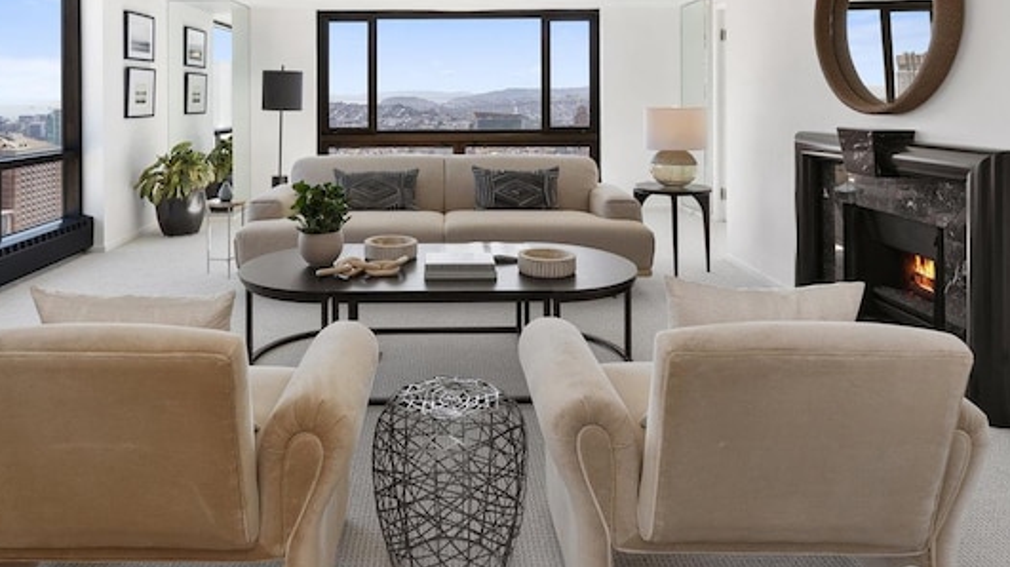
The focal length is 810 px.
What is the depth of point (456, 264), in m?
3.354
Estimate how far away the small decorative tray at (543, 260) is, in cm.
337.1
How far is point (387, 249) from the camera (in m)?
3.695
